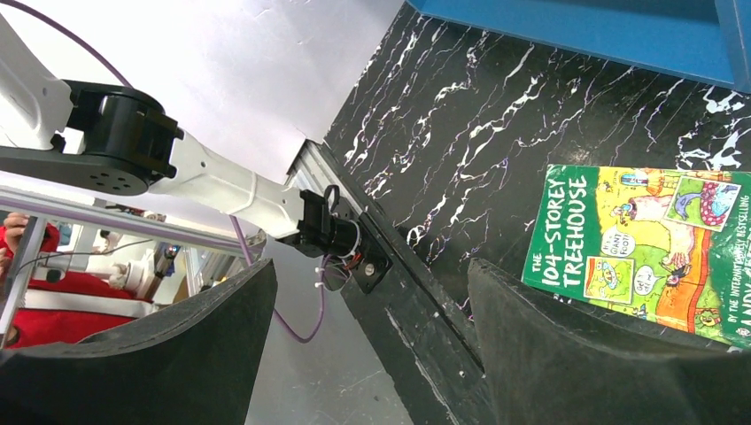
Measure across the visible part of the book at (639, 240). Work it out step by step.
Actual size ≈ 13.0 cm
Endpoints: (636, 316), (642, 168)
Size in the image = √((642 - 636)² + (316 - 168)²) = 148 px
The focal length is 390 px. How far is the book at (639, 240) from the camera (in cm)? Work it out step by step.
Depth = focal length × actual size / size in the image = 390 × 13.0 / 148 = 34.3 cm
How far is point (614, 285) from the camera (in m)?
0.338
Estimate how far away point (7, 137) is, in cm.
31.2
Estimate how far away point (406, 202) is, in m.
0.596
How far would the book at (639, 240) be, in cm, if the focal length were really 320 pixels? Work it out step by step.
Depth = focal length × actual size / size in the image = 320 × 13.0 / 148 = 28.1 cm
